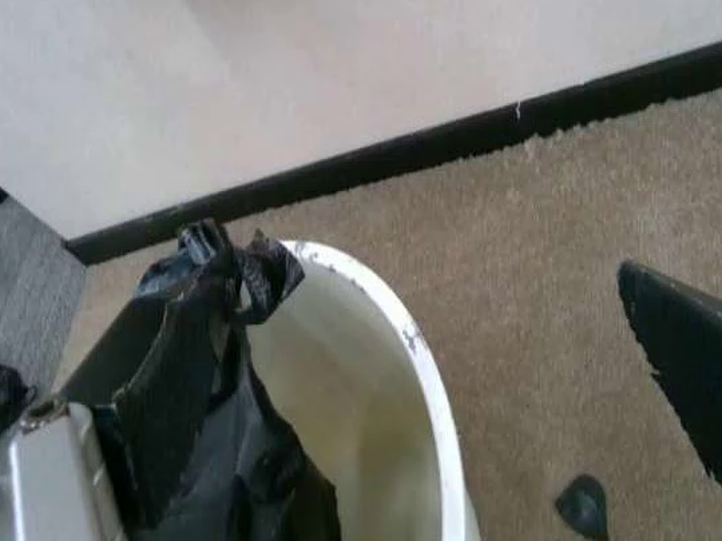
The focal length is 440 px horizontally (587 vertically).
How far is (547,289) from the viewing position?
491 millimetres

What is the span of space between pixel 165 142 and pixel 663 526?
668 millimetres

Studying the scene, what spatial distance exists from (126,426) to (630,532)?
0.445 metres

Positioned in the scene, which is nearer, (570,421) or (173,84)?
(570,421)

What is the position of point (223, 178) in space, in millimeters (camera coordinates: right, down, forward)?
(-207, -105, 659)

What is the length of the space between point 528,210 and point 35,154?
695 mm

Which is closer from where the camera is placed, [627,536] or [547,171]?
[627,536]

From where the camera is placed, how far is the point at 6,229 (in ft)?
3.111

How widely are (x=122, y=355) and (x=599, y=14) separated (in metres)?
0.531

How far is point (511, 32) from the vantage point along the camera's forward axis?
1.562ft

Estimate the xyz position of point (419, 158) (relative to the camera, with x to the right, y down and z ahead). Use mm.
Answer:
(82, -119, 604)

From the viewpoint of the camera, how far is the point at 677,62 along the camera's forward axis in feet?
1.588

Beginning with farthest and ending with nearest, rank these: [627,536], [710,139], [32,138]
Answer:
[32,138], [710,139], [627,536]

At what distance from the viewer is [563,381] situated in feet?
1.473

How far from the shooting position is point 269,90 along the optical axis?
1.796ft

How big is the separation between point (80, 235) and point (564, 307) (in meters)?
0.783

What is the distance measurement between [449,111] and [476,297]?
0.607 ft

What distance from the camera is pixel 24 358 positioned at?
2.529ft

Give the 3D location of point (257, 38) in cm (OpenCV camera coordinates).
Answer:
(-12.0, -20.2, 50.0)

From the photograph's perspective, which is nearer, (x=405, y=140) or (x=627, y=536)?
(x=627, y=536)

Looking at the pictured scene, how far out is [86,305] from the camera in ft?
2.542

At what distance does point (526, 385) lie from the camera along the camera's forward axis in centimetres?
46.2

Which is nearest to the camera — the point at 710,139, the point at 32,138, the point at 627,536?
the point at 627,536
